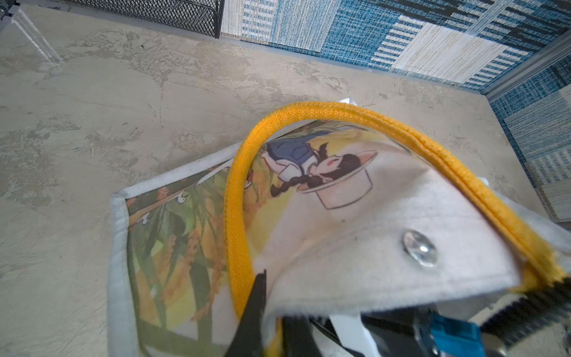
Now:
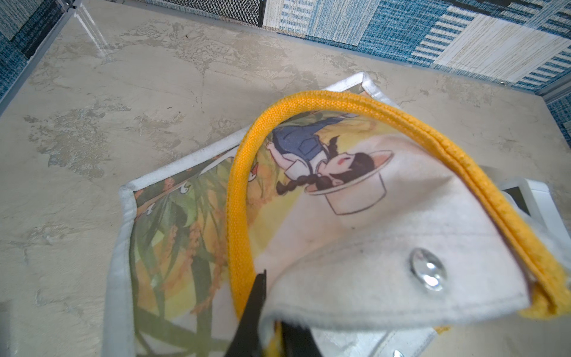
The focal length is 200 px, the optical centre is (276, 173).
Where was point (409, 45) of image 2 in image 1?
[368, 51]
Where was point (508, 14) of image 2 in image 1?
[452, 23]
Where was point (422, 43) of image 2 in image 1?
[379, 49]
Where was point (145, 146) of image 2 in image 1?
[98, 167]
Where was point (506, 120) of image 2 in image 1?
[456, 119]
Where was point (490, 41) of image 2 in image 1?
[438, 47]
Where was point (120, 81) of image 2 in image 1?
[68, 97]
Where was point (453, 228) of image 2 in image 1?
moved
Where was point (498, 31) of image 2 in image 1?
[445, 38]
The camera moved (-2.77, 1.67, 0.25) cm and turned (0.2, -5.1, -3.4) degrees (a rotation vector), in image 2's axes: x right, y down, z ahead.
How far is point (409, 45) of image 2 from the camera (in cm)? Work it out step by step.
Match in image 1: (368, 51)
Lens distortion: small, but non-square pixels can throw off triangulation
Depth by eye ≈ 48.2 cm
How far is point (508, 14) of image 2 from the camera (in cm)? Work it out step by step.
Match in image 1: (452, 23)
Lens distortion: small, but non-square pixels can throw off triangulation
Depth by eye ≈ 42.0 cm
